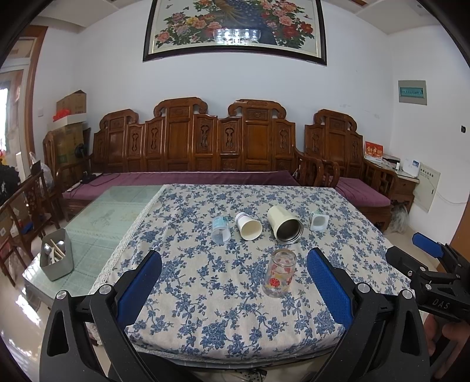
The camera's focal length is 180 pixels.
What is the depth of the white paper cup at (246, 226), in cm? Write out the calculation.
Real span ~ 6.6 cm
Opposite edges: (241, 236), (252, 218)
Span in the image = sqrt((252 - 241)**2 + (236 - 218)**2) = 21 px
Depth = focal length * real span / span in the image = 180 * 6.6 / 21 = 56.6 cm
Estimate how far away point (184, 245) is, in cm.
52.3
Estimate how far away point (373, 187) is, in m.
1.339
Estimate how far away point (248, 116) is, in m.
1.492
